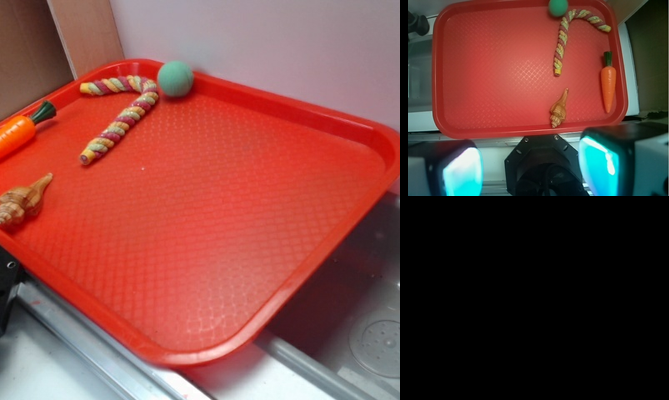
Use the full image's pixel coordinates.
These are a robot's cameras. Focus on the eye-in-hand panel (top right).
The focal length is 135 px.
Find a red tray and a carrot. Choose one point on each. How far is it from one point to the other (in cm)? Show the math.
Red tray: pixel (490, 73), depth ≈ 29.7 cm
Carrot: pixel (607, 83), depth ≈ 27.7 cm
Offset in the image plane ≈ 25.4 cm
Depth offset = 29.7 - 27.7 = 2.0 cm
Total distance = sqrt(offset in the image plane^2 + depth offset^2) = sqrt(25.4^2 + 2.0^2) = 25.5 cm
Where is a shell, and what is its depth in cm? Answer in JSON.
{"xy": [559, 109], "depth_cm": 26.4}
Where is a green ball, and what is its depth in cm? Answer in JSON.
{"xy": [557, 6], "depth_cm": 27.3}
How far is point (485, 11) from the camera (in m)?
0.307
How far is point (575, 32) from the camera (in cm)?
30.2
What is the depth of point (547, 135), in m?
0.269
